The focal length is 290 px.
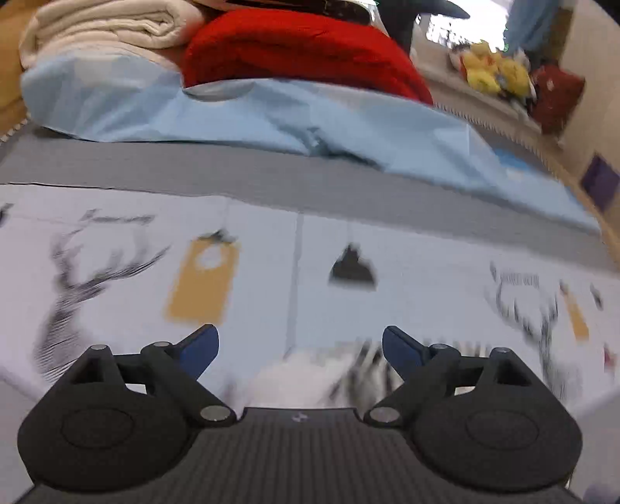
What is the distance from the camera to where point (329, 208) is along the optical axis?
1.401 feet

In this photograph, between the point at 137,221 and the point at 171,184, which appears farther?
the point at 171,184

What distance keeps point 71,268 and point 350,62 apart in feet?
1.97

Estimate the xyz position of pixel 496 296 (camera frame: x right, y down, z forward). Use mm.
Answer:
(290, 53, 362)

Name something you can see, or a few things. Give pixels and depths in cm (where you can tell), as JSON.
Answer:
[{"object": "printed sheet", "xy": [271, 279], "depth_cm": 32.5}, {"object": "pale blue cover", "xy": [271, 113], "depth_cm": 52.8}, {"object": "cream folded blanket", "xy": [97, 27]}, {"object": "small garment", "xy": [310, 378]}, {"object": "red blanket", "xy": [302, 50], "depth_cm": 46.8}]

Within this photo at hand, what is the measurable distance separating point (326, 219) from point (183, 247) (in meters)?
0.20

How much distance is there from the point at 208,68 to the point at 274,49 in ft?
0.49

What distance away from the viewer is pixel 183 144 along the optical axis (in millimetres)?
497

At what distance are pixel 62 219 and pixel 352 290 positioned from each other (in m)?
0.44

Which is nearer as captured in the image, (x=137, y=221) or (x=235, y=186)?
(x=137, y=221)

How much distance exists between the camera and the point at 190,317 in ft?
0.91

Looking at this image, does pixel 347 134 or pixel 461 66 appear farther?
pixel 461 66

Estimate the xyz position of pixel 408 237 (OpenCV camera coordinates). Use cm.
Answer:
(15.7, -3.5, 41.4)

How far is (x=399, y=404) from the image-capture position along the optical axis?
0.213 feet

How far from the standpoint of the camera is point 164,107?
0.52m

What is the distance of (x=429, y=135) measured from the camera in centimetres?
53.4

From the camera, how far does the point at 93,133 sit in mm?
478

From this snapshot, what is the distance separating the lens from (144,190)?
1.289 ft
